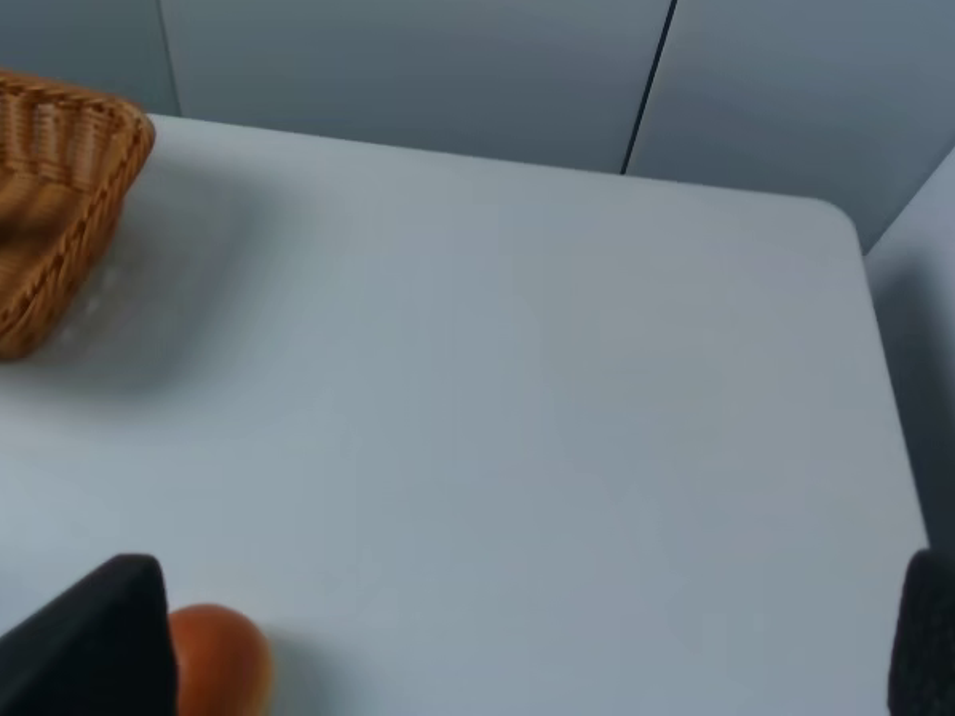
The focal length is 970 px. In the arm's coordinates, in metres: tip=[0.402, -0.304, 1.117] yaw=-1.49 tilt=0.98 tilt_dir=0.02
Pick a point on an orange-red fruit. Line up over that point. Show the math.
Orange-red fruit: at (219, 660)
Spot straight below the gripper: below the image
Offset right in the image ≈ -0.084 m
Offset up in the image ≈ 0.075 m
Image right, in the arm's axes = (cos(yaw), sin(yaw)) = (cos(-1.49), sin(-1.49)) = (0.081, -0.997)
Image up, in the arm's axes = (-sin(yaw), cos(yaw)) = (0.997, 0.081)
Move = offset right × image right + offset up × image up = -0.084 × (0.081, -0.997) + 0.075 × (0.997, 0.081) = (0.068, 0.090) m
Target = tip + move = (0.402, -0.304) + (0.068, 0.090) = (0.470, -0.214) m
Distance to move = √(0.068² + 0.090²) = 0.113 m
Lined up to begin with (within 0.02 m)? 0.113 ≥ 0.02, so no
